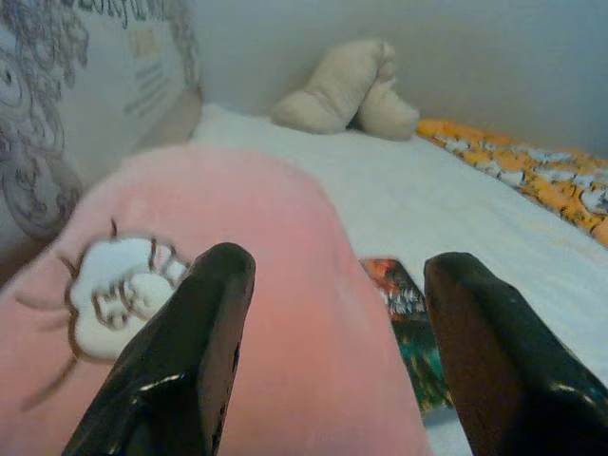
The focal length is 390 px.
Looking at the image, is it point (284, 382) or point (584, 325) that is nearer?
point (284, 382)

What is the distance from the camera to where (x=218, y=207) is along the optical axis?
29.5 centimetres

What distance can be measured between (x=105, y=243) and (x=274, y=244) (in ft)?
0.35

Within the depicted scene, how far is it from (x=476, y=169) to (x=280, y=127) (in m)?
0.56

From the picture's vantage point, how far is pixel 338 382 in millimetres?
220

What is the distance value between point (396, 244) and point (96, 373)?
0.47 metres

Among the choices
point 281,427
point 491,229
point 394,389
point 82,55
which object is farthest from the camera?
point 491,229

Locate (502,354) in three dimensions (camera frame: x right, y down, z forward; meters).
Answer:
(0.033, 0.021, 0.066)

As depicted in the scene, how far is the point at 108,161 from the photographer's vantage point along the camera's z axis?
17.90 inches

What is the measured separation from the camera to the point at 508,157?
1.21 meters

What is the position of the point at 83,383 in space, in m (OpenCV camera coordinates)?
(-0.102, 0.070, 0.179)

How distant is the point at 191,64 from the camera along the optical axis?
3.492 feet

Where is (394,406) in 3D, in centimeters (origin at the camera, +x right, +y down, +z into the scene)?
(5.2, 10.4, 22.9)

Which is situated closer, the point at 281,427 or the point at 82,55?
the point at 281,427

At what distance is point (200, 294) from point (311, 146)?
0.95 meters

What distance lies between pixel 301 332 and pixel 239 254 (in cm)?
14.3

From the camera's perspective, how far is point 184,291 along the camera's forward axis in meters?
0.08

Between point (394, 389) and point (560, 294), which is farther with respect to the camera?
point (560, 294)

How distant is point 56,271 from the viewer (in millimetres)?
216

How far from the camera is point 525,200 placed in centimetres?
87.2

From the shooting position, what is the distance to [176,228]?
0.854 ft

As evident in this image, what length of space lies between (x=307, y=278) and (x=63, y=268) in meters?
0.15

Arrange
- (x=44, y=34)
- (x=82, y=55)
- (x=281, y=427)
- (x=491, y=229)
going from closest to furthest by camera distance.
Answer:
(x=281, y=427) → (x=44, y=34) → (x=82, y=55) → (x=491, y=229)
